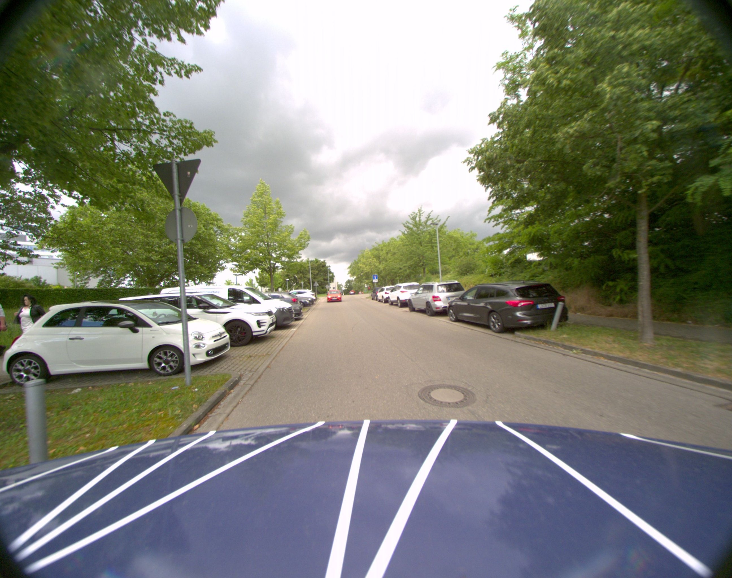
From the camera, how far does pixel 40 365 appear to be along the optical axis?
4.61 meters

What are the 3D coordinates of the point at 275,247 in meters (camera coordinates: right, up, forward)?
(-6.26, 3.04, 17.50)

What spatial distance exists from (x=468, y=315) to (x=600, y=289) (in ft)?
16.3

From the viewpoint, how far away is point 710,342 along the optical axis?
5232 millimetres

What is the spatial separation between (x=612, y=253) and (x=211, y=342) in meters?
12.4

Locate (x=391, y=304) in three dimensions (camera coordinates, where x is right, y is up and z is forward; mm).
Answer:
(1959, -1018, 20556)

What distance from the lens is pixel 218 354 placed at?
220 inches

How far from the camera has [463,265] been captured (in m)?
20.7

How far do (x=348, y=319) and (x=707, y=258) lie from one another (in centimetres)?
1244

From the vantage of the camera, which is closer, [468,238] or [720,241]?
[720,241]

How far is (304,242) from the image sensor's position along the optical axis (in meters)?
18.4

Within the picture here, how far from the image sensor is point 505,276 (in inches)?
625

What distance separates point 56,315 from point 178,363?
3.18 metres

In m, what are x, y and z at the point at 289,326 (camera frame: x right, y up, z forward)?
(-3.10, -1.38, 10.14)

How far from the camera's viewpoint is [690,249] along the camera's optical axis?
21.9ft

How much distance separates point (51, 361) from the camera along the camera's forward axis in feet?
15.3

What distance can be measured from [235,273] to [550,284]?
17.6m

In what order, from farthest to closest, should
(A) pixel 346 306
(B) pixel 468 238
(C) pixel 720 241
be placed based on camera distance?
(B) pixel 468 238 → (A) pixel 346 306 → (C) pixel 720 241

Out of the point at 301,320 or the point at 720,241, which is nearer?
the point at 720,241

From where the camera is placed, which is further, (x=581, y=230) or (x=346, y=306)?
(x=346, y=306)

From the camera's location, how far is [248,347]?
309 inches

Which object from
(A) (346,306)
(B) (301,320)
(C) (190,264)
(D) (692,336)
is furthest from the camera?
(C) (190,264)

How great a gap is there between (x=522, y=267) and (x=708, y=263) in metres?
8.57
